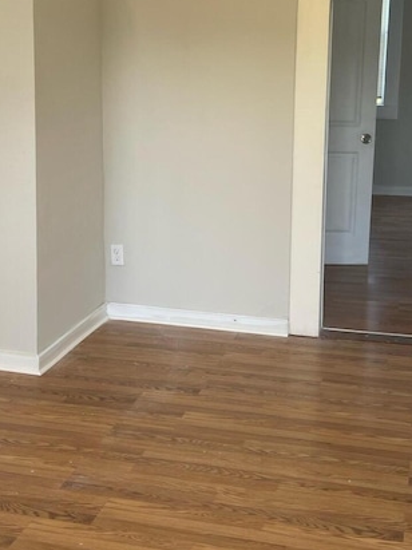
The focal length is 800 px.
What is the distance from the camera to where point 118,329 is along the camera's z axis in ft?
13.9

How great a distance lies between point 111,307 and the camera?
173 inches

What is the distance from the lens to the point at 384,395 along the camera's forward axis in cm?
351

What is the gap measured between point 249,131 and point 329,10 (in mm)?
704

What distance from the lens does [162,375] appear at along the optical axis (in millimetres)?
3683

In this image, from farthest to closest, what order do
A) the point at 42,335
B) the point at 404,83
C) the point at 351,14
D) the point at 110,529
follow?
the point at 404,83 > the point at 351,14 > the point at 42,335 > the point at 110,529

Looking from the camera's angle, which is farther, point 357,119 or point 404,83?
point 404,83

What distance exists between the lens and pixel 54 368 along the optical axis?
3.76 meters

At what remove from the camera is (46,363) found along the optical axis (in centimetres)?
375

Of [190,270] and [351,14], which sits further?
[351,14]

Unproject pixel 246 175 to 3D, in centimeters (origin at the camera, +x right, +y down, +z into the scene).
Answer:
(21, -50, 403)

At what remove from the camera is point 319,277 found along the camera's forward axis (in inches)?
161

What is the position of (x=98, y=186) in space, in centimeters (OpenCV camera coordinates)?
(-57, -47, 416)

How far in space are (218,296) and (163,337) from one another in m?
0.36

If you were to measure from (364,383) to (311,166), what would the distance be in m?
1.07

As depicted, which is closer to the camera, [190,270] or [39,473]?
[39,473]

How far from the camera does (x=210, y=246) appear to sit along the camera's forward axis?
417cm

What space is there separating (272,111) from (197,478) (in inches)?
74.2

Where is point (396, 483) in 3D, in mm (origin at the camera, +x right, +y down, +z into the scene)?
(649, 705, 2821)

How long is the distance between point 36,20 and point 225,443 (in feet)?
6.29

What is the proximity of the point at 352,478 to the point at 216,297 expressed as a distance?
61.5 inches

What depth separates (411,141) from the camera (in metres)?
8.32

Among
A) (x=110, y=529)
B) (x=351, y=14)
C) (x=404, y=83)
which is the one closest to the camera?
(x=110, y=529)
